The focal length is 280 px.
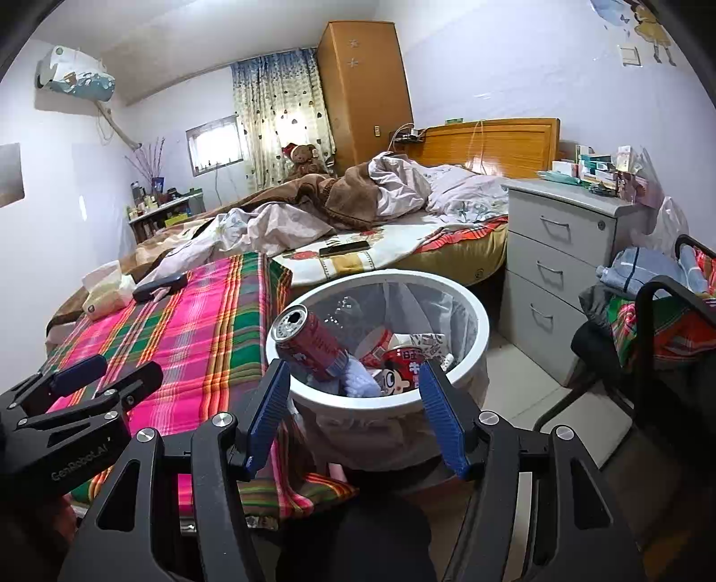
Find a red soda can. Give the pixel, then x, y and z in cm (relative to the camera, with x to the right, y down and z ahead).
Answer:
(313,340), at (-3.8, 4.3, 27.3)

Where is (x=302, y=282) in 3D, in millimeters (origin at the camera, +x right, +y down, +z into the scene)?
(-127, -39, 722)

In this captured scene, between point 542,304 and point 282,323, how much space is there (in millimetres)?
776

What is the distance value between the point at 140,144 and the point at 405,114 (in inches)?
104.78

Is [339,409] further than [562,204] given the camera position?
No

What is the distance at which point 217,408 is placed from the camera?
0.215 m

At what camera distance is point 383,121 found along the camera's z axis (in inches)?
72.84

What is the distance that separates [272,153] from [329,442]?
108.98 inches

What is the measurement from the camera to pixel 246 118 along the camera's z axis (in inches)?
84.69

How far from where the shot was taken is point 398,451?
0.221 meters

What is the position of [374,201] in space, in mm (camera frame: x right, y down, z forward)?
(93, -374, 1038)

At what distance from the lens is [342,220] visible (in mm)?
1009

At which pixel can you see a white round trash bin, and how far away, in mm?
(481,323), 252 mm

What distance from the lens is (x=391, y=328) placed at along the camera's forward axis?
15.62 inches

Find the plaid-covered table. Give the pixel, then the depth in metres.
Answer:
[188,323], 0.363 metres

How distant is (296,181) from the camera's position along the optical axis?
1.046m

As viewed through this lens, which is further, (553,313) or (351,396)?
(553,313)

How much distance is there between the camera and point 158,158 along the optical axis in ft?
6.806

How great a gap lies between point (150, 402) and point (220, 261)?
41.6 cm

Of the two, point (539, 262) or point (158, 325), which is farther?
point (539, 262)
